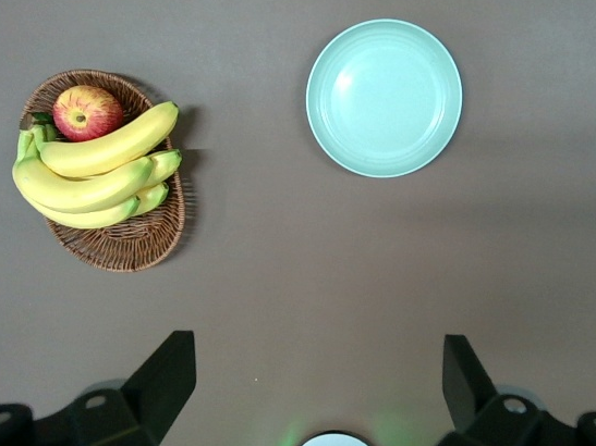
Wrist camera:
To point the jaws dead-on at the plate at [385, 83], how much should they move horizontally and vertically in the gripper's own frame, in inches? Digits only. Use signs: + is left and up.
(-2.4, 7.1)

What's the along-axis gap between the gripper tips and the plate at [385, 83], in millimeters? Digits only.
406

